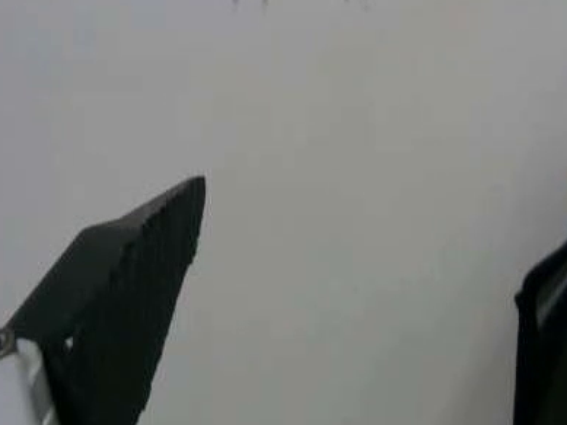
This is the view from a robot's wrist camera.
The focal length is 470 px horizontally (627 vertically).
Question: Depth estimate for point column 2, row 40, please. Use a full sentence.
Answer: As far as I can tell, point column 2, row 40 is 20.5 inches from the camera.

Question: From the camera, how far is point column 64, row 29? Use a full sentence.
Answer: As far as I can tell, point column 64, row 29 is 20.2 inches from the camera.

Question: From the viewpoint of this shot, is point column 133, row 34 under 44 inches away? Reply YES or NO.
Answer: YES.

